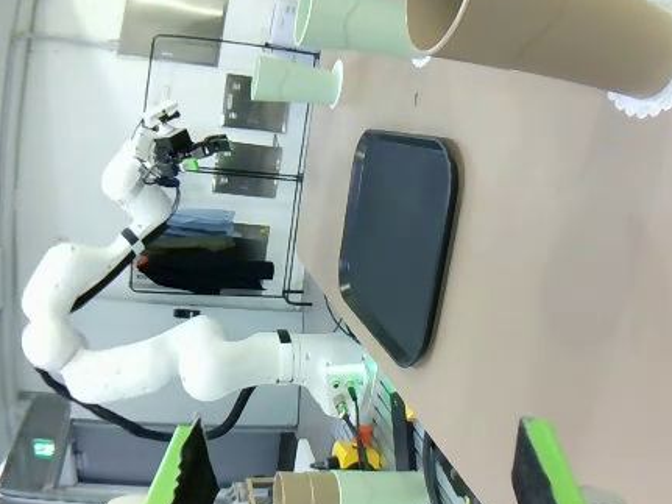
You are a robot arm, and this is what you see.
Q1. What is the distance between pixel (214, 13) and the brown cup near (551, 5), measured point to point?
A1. 468.7 centimeters

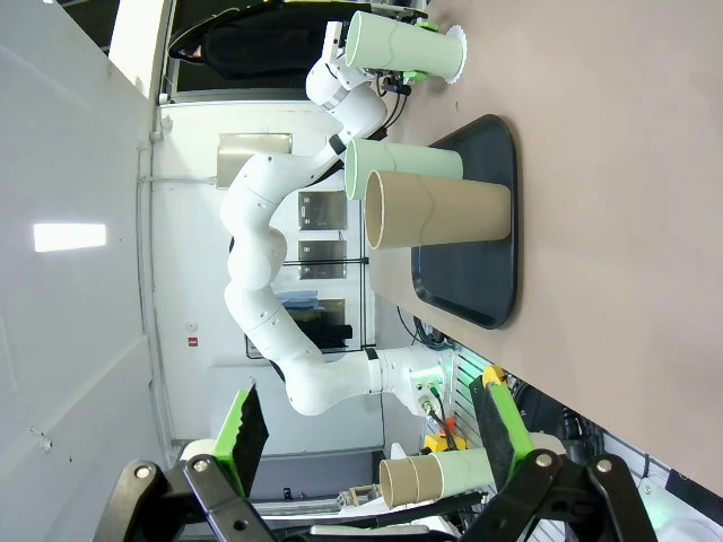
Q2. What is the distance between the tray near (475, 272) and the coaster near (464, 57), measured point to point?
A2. 31.3 centimeters

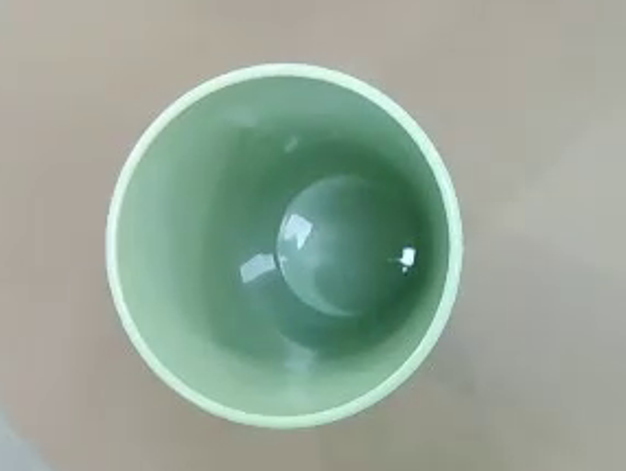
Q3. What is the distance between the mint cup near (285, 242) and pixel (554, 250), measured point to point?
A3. 11.8 centimeters

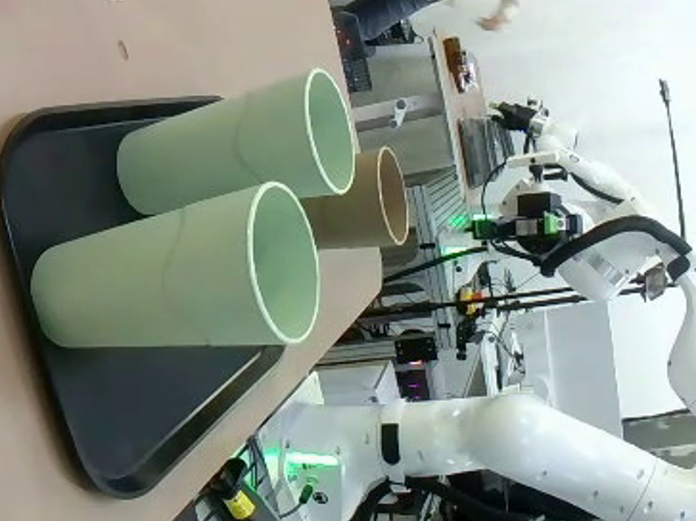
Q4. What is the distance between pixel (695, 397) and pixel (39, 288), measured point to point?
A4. 87.1 centimeters

